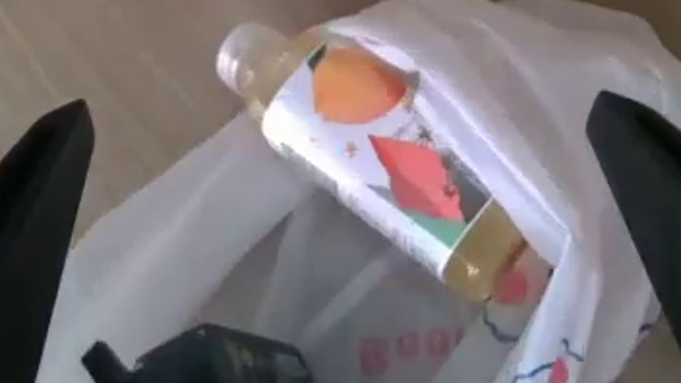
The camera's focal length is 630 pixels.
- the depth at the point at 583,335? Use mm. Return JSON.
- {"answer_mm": 216}
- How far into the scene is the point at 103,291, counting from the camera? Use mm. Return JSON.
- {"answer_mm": 287}
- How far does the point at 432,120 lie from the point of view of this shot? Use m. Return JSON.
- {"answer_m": 0.258}
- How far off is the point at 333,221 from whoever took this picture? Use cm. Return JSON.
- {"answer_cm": 31.7}
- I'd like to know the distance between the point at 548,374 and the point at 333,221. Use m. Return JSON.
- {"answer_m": 0.132}
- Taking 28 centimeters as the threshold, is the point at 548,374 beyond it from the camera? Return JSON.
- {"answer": false}
